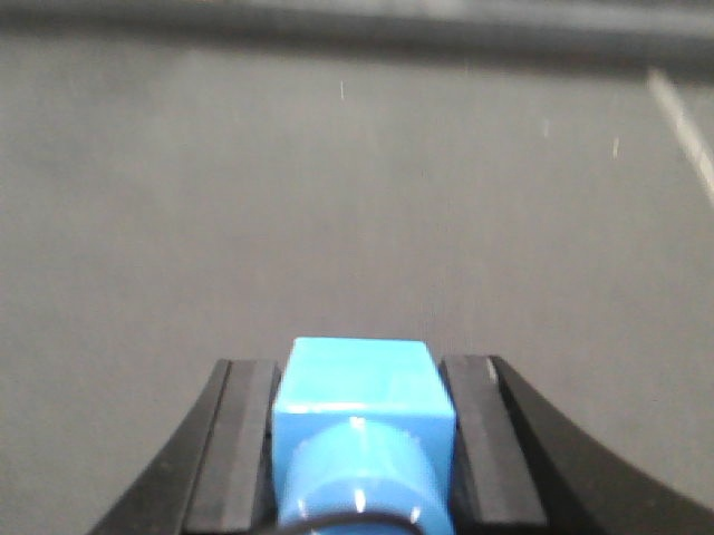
<question>I need to know which is nearer the camera, the blue block at column 363, row 385 or the spot at column 656, row 269.</question>
<answer>blue block at column 363, row 385</answer>
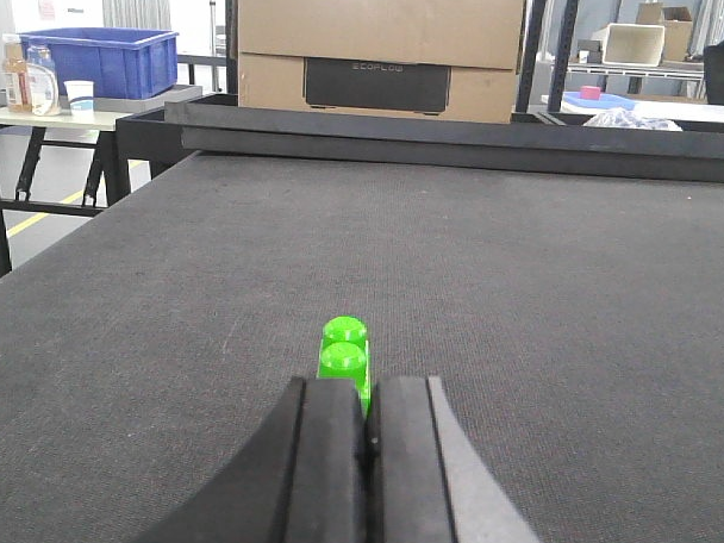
<question>I need to know which is nearer the camera, the belt at column 522, row 299 or the bright green two-stud brick at column 344, row 347.</question>
<answer>bright green two-stud brick</answer>
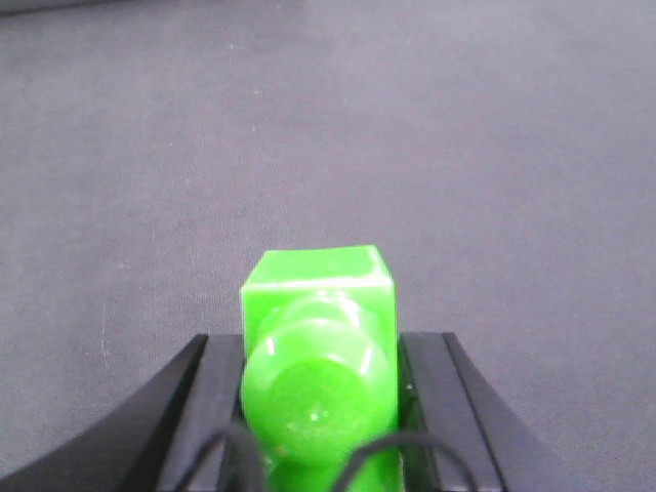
<question>I need to know which is nearer the camera, the spot at column 528, row 308 or the green block at column 319, row 297.</question>
<answer>green block at column 319, row 297</answer>
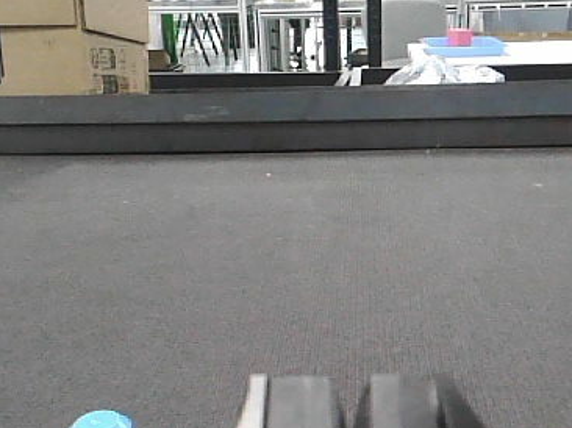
<question>I need to know which is nearer the camera, the spot at column 402, row 163 or the spot at column 205, row 300.</question>
<answer>spot at column 205, row 300</answer>
